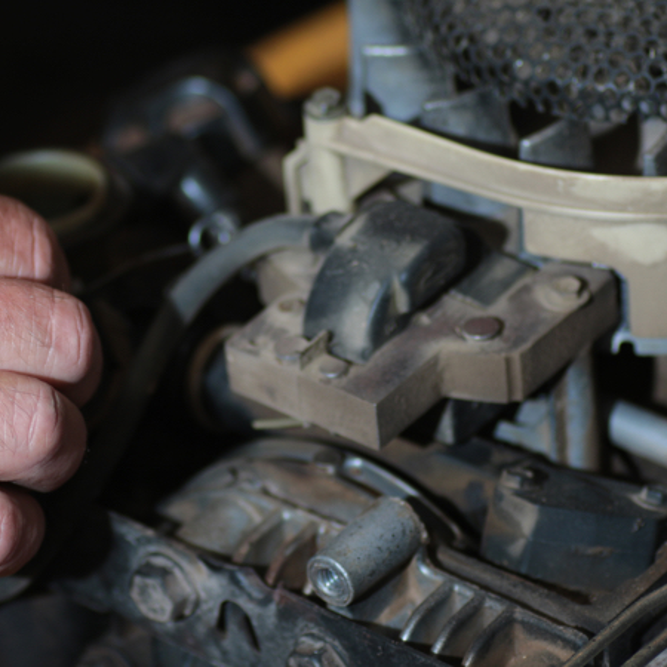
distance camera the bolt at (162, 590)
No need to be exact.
35 centimeters.

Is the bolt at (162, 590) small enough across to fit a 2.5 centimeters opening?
Yes.

